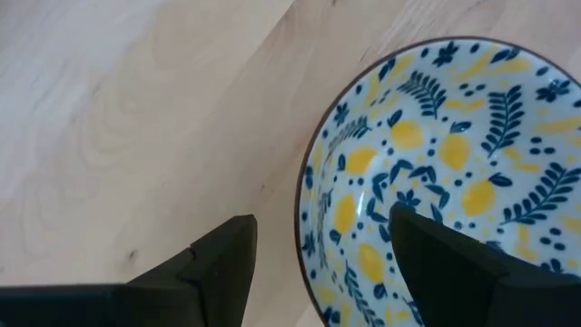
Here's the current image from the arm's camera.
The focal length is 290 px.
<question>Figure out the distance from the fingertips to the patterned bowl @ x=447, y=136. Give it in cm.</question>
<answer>7.4 cm from the fingertips.</answer>
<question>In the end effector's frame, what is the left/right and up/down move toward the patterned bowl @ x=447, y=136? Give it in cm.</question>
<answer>The gripper should go 6.1 cm right and 2.2 cm up.</answer>
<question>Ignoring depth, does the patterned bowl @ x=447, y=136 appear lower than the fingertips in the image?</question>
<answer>No.</answer>
